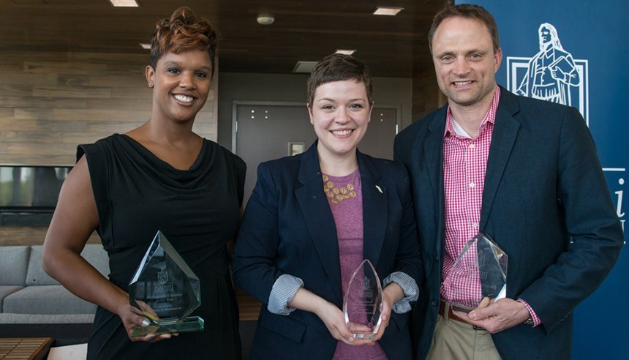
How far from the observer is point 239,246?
1.58 meters

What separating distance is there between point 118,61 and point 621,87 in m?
5.47

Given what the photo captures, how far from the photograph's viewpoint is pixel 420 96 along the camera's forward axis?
776 centimetres

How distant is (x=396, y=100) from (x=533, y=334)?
669 centimetres

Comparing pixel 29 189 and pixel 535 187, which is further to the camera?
pixel 29 189

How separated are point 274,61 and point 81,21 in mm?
2575

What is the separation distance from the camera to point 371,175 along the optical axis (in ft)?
5.45

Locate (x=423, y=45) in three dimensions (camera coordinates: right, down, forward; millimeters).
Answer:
(1225, -1513, 5992)

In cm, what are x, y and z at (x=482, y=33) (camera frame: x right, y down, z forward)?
(54, -47, 170)

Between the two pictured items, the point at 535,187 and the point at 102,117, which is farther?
the point at 102,117

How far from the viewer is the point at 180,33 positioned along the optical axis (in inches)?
58.5

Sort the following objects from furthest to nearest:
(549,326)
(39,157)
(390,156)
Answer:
(390,156)
(39,157)
(549,326)

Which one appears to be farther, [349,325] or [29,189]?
[29,189]

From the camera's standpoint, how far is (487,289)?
1503 millimetres

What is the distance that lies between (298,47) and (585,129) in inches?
193

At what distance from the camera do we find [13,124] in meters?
6.18

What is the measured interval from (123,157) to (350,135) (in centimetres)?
64

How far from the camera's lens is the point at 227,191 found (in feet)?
5.31

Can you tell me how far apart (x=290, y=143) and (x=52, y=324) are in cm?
542

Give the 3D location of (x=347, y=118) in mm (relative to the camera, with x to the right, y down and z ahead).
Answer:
(96, -179, 1539)

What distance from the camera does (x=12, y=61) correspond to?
6227 millimetres

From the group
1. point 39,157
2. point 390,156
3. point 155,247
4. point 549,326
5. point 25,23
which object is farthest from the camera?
point 390,156

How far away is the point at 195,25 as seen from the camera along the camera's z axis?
1519 mm
